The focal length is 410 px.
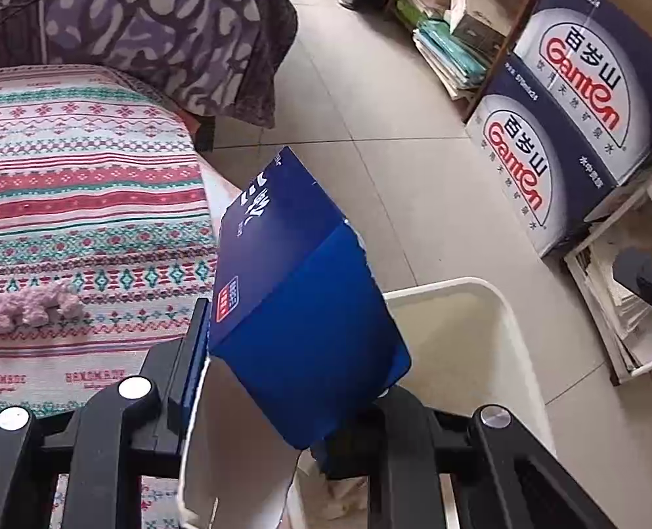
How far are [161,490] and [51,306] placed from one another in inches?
5.48

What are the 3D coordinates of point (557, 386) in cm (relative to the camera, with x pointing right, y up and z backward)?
(42.5, -23.0, -62.5)

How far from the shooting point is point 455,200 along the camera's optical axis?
761 millimetres

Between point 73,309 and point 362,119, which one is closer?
point 73,309

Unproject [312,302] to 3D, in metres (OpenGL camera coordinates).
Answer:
(-0.002, -0.006, -0.069)

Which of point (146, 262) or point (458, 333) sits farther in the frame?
point (458, 333)

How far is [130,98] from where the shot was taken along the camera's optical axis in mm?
348

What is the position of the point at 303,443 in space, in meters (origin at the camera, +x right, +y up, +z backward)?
(-0.003, -0.036, -0.076)

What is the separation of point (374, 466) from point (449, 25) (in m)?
1.06

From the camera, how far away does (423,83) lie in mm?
944

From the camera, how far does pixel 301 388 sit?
0.07 m

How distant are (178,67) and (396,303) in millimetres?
365

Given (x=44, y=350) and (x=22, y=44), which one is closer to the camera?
(x=44, y=350)

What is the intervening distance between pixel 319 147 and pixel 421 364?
45.3cm

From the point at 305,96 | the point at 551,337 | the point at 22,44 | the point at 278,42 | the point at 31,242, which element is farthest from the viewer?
the point at 305,96

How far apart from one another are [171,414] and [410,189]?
716mm

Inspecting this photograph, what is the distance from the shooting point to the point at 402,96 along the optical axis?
0.89 meters

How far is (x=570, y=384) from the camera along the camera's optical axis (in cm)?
63.4

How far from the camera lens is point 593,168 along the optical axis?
59.6 cm

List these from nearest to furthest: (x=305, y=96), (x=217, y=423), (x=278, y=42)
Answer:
(x=217, y=423)
(x=278, y=42)
(x=305, y=96)

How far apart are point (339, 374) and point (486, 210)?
2.567ft

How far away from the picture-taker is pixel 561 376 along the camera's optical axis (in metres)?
0.64

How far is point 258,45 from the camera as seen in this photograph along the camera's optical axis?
1.495ft
